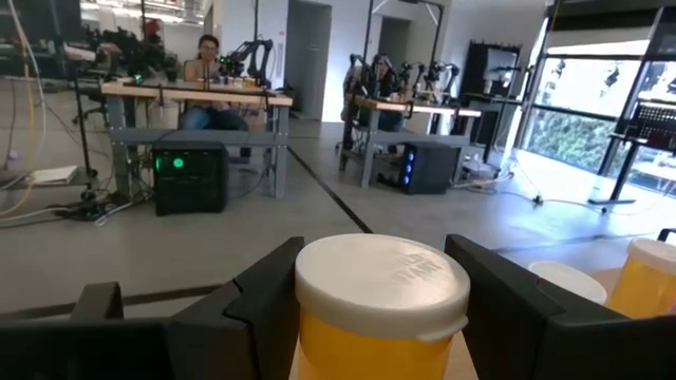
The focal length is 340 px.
Along the viewing direction, how far away is the orange medicine bottle @ x=380, y=317, in meters? Return JSON.
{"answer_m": 0.07}

What's the distance from my viewpoint to the spot at pixel x=568, y=287, in meters? Return JSON.
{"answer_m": 0.12}

Out of the spot at pixel x=570, y=276 and the spot at pixel x=545, y=127, which one is the farther away? Return JSON.
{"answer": "spot at pixel x=545, y=127"}

I need to know: is the spot at pixel x=475, y=172 over 6 meters from the camera? Return JSON.
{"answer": false}

